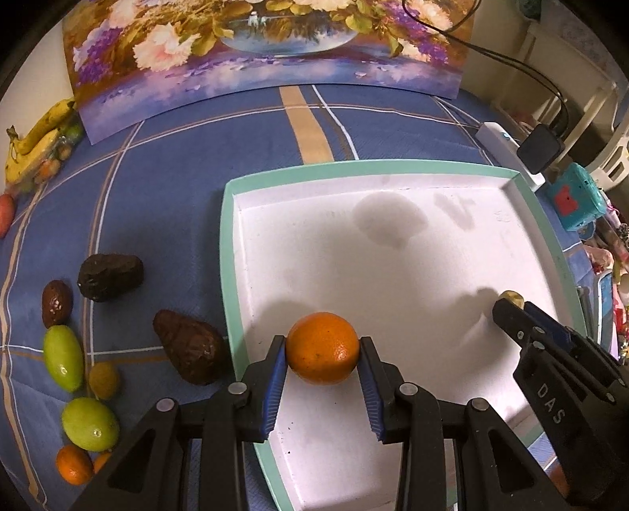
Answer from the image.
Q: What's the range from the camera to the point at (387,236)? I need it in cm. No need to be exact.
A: 17 cm
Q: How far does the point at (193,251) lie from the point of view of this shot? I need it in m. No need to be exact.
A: 0.15 m
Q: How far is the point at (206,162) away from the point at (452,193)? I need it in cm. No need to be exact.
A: 22 cm
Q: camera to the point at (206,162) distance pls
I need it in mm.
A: 187 mm
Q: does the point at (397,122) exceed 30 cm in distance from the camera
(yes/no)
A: No
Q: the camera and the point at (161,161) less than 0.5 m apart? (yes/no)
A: Yes
